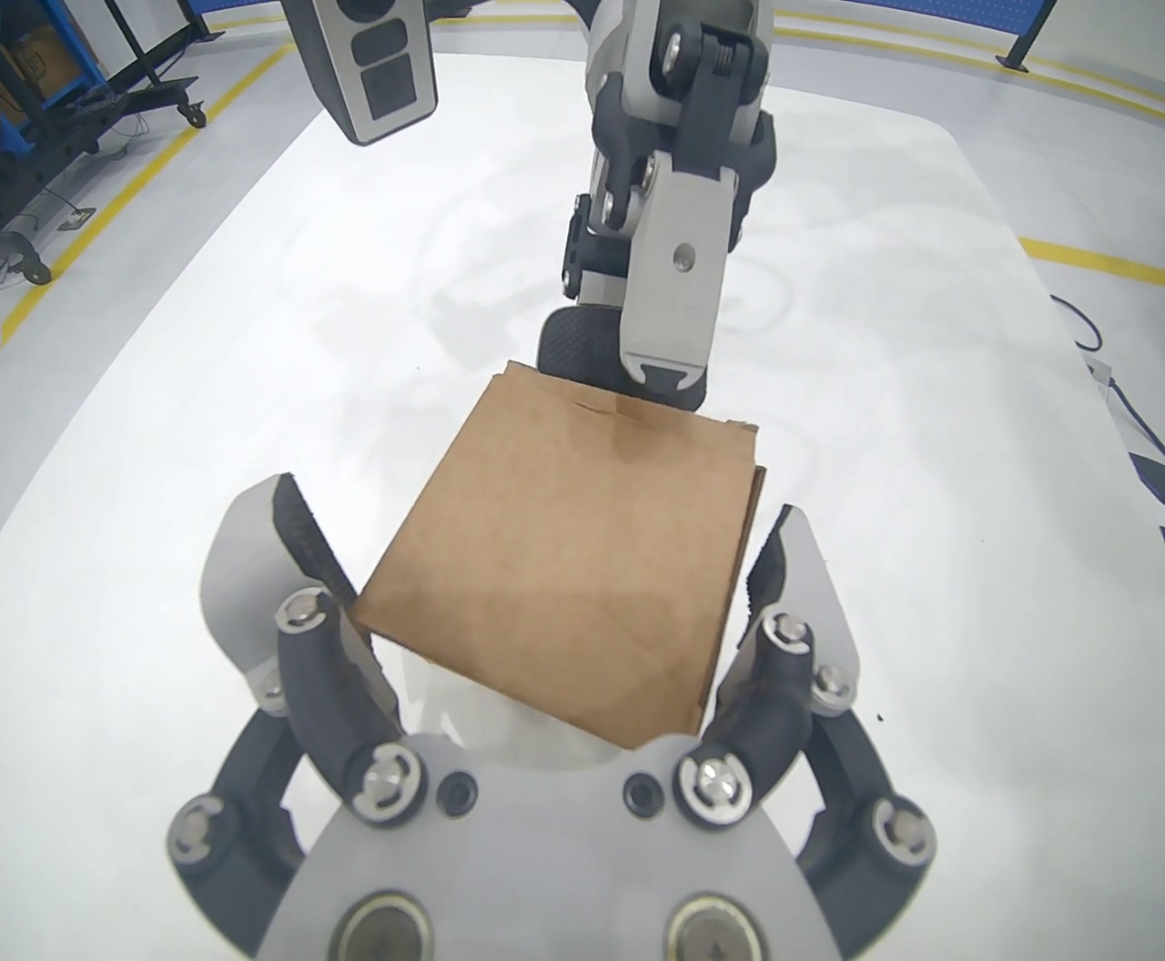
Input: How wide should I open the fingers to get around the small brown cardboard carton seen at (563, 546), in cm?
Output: 8 cm
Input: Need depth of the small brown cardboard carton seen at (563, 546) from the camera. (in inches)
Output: 4 in
